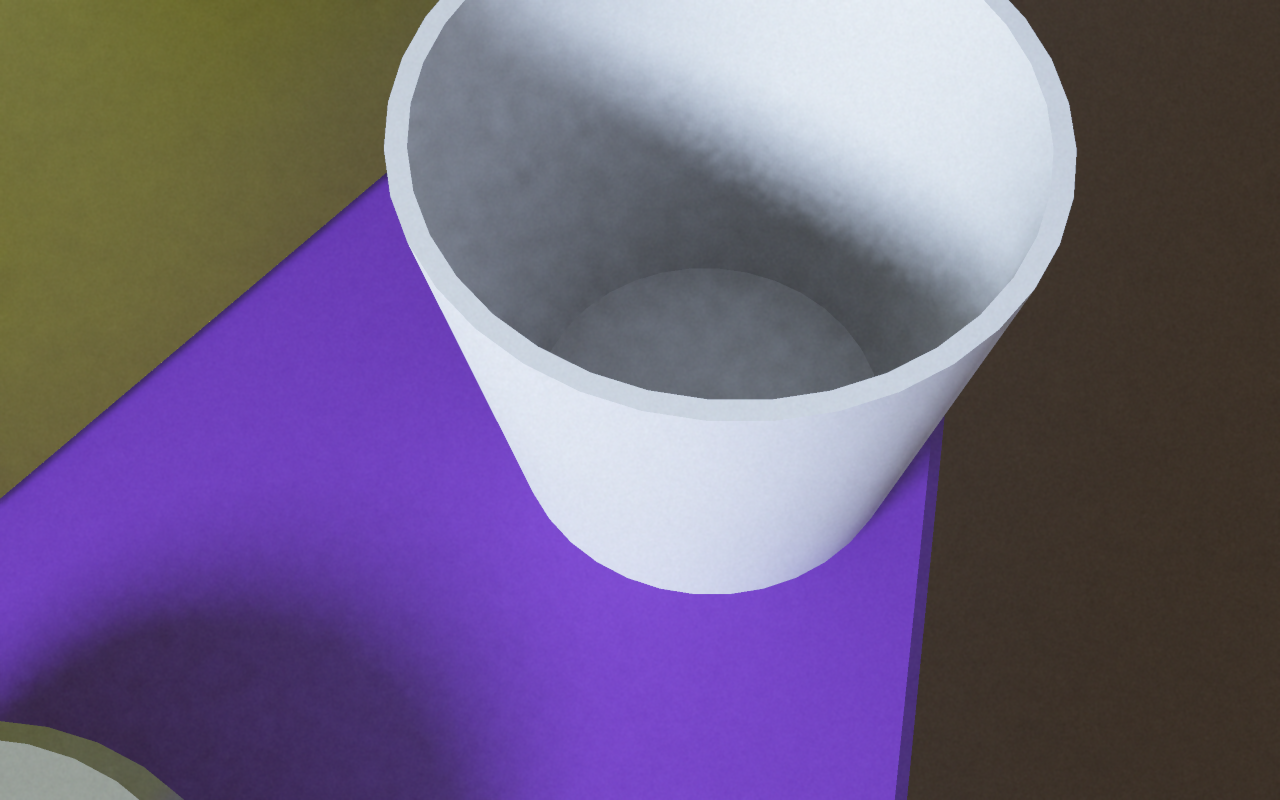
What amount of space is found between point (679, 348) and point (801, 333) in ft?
0.069

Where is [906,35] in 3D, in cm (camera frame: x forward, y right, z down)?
(26.7, 3.9, -5.4)

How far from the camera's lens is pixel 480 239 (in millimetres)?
272

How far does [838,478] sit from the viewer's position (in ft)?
0.804

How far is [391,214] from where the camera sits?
32.8 cm

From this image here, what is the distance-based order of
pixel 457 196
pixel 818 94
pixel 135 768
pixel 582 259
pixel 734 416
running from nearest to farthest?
pixel 734 416 → pixel 135 768 → pixel 457 196 → pixel 818 94 → pixel 582 259

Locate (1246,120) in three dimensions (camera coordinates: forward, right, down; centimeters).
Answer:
(153.4, 51.1, -23.5)

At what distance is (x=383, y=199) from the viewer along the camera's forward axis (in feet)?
1.081

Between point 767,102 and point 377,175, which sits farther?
point 377,175

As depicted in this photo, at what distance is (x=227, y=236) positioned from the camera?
0.992 feet

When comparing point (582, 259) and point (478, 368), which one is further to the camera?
point (582, 259)

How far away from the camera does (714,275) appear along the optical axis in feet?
1.038

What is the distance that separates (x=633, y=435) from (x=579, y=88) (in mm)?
75

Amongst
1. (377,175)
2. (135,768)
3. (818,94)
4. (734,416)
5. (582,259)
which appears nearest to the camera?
(734,416)

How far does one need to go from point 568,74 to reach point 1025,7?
139.9 centimetres

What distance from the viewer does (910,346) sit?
0.290 metres

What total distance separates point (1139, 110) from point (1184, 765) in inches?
22.85

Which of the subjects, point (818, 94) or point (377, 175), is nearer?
point (818, 94)

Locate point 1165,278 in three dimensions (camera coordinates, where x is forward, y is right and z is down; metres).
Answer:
(1.448, 0.418, -0.097)

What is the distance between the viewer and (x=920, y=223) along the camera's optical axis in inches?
11.10

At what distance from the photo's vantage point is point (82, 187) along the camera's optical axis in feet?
0.873

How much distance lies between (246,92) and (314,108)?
18 mm

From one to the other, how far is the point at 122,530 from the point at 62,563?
11 mm
